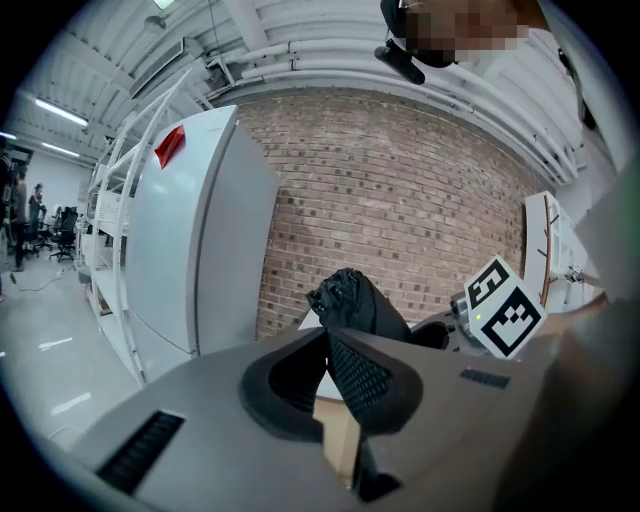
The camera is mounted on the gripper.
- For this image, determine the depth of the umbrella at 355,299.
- 15.1 centimetres.
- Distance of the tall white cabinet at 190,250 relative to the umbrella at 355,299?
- ~46.3 centimetres
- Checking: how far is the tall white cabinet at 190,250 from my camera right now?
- Somewhere near 35.2 centimetres.
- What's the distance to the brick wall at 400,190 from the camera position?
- It's about 84.8 centimetres away.
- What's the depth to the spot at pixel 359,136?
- Around 87.2 centimetres.
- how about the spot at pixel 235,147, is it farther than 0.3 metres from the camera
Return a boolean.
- True
